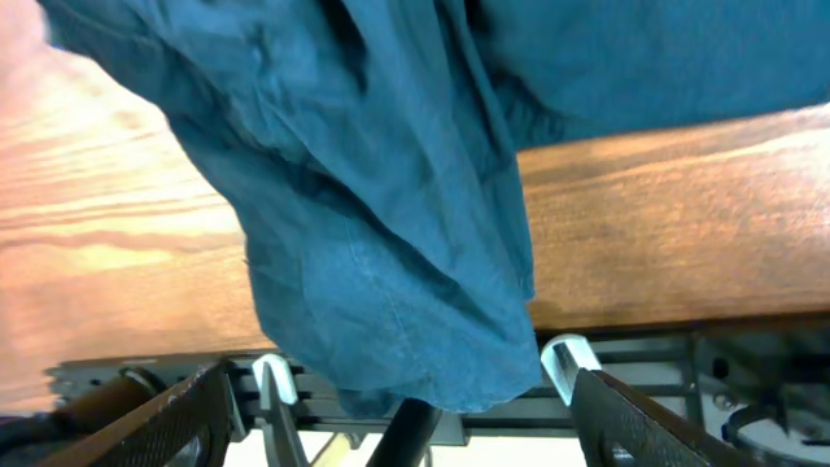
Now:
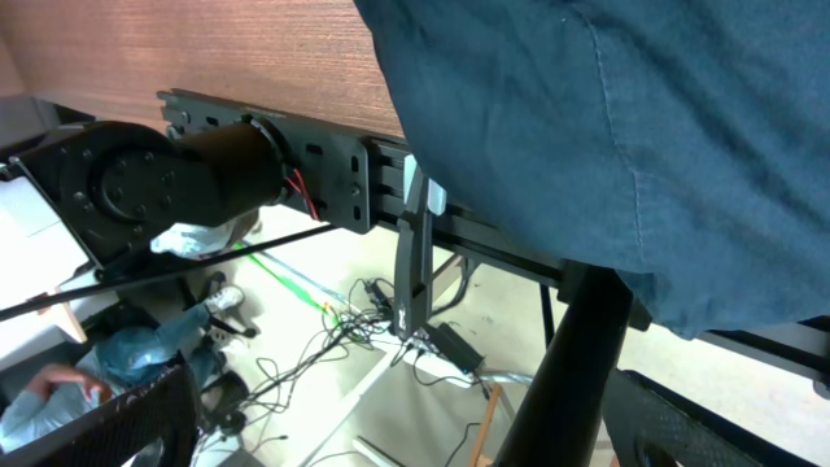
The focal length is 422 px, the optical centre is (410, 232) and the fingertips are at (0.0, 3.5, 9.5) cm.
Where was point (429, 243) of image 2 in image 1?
[294, 429]
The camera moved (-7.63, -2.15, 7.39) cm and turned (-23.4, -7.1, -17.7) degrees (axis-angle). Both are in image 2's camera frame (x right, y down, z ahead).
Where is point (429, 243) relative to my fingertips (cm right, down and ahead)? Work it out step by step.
Same point in image 1: (294, 429)
Lens distortion: small
Without the rotation = (294, 429) rotated by (23.4, 7.1, 17.7) degrees = (332, 212)
Shift in x = 332 - 429 = -97 px
Pixels from centre = 332 - 410 = -78 px
Depth = (focal length × move right - pixels from centre × move ahead) / shift = (422 × (-7.63) - (-78) × 7.39) / (-97) = (-3219.86 - (-576.42)) / (-97) = -2643.44 / (-97) = 27.3 cm
Right of the camera = (x - centre x) × depth / focal length = (429 - 410) × 27.3 / 422 = 1.2 cm
Down from the camera = (y - centre y) × depth / focal length = (243 - 232) × 27.3 / 422 = 0.7 cm
Offset = (right, down, depth) - fingertips = (1.2, 0.7, 27.3) - (0.0, 3.5, 9.5) = (1.2, -2.8, 17.8) cm
Between the fingers? no
